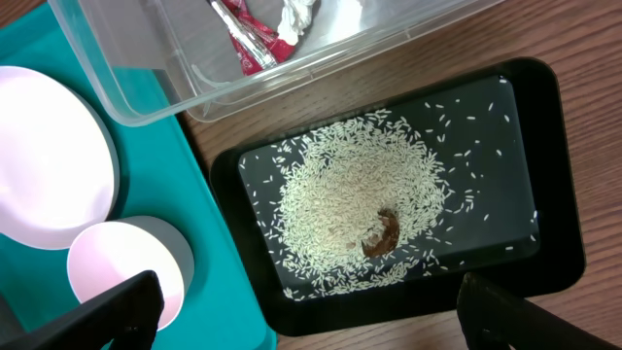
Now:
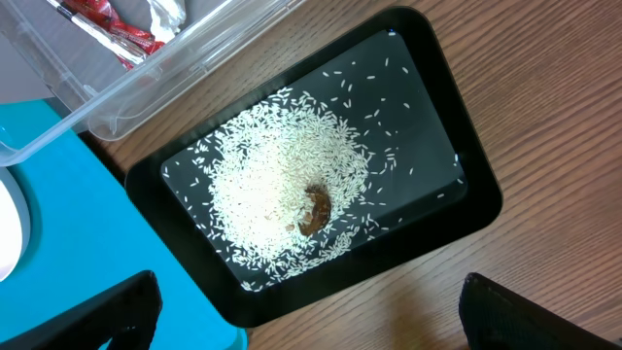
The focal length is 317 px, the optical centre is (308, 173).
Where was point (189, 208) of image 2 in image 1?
[254, 203]
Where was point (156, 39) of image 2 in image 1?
[279, 37]
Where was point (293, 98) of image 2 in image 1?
[389, 121]
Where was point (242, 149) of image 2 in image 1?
[325, 158]
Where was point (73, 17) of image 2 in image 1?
[213, 3]
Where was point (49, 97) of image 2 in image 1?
[159, 69]
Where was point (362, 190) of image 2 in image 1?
[432, 224]
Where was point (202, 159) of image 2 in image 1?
[282, 159]
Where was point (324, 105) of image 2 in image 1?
[417, 134]
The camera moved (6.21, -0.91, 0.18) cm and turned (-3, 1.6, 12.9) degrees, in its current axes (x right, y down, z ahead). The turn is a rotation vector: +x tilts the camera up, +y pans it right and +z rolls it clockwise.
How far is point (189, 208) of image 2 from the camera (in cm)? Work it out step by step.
Match in image 1: (254, 203)
Lens distortion: small
Without the rotation = (254, 203) rotated by (3, -1.6, -12.9) degrees = (251, 199)
Parallax in x = 251 - 189 = 62 px
Pixels from centre = 251 - 308 = -57 px
Depth = (focal length × move right - pixels from centre × move ahead) / parallax = (317 × 6.21 - (-57) × 0.18) / 62 = (1968.57 - (-10.26)) / 62 = 1978.83 / 62 = 31.9 cm
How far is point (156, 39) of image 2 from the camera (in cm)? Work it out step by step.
Match in image 1: (279, 37)
Lens distortion: small
Without the rotation = (279, 37) rotated by (3, -1.6, -12.9) degrees = (237, 28)
Parallax in x = 237 - 156 = 81 px
Pixels from centre = 237 - 308 = -71 px
Depth = (focal length × move right - pixels from centre × move ahead) / parallax = (317 × 6.21 - (-71) × 0.18) / 81 = (1968.57 - (-12.78)) / 81 = 1981.35 / 81 = 24.5 cm
